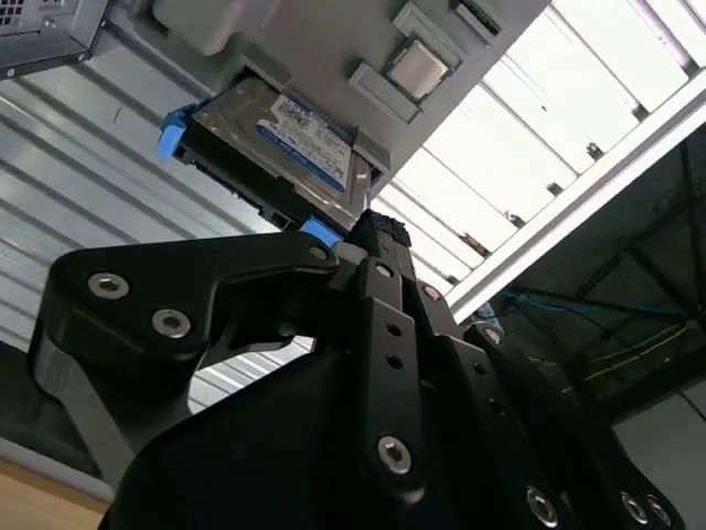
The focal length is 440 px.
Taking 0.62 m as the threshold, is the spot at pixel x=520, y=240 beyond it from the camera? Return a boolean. false
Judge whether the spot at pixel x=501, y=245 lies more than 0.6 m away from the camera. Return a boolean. false
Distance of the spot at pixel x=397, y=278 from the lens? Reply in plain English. The depth is 0.121 m.
